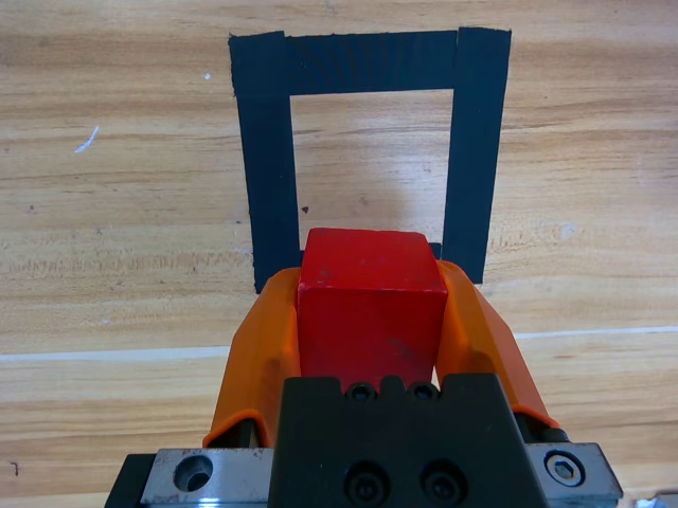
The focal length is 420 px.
Q: What distance separates the red cube near (368, 303) from the camera? I need it in inches.
A: 4.6
Q: Tell me if the spot at (564, 448) is beyond 7 inches from the camera. (yes/no)
A: no
Q: Where along the depth axis is the spot at (337, 31), counting from the camera? I need it in inches.
A: 5.9
Q: I want to know how far the spot at (481, 133) is from the camera. I need it in inches.
A: 6.5
Q: How far away does the spot at (457, 31) sit from the point where this was shot? I need it in inches.
A: 5.9
Q: Which is closer to where the photo was taken from, the spot at (498, 62) or the spot at (138, 420)?
A: spot at (498, 62)
Q: How far from the camera would you say the spot at (72, 21) is? I need it in inches.
A: 5.7
Q: distance from the red cube near (368, 303) to the spot at (457, 31)? I need it in inches.
A: 4.2
